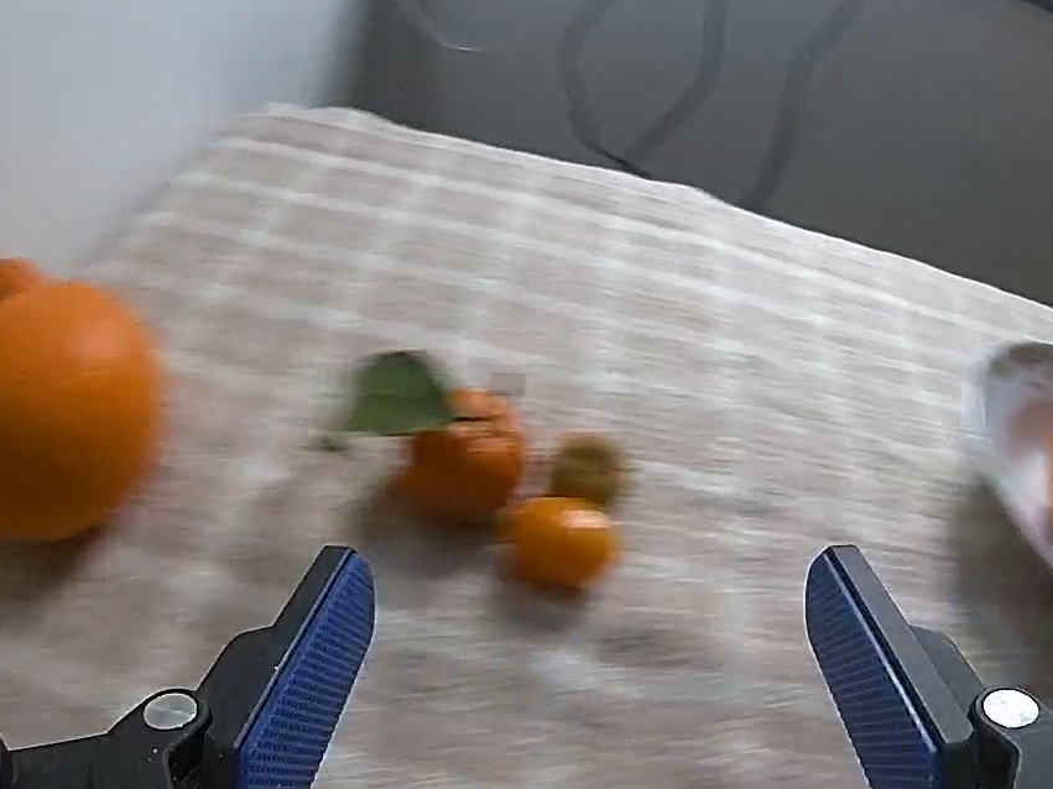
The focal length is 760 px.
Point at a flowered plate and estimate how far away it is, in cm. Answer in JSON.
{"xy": [1020, 388], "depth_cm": 29.5}
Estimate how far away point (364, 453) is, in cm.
22.2
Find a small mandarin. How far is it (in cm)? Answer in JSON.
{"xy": [558, 542], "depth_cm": 19.5}
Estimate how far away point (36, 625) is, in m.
0.147
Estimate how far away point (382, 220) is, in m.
0.320
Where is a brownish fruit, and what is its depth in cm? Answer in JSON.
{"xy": [588, 469], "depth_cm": 21.6}
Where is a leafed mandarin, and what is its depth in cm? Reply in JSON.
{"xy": [464, 459], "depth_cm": 19.8}
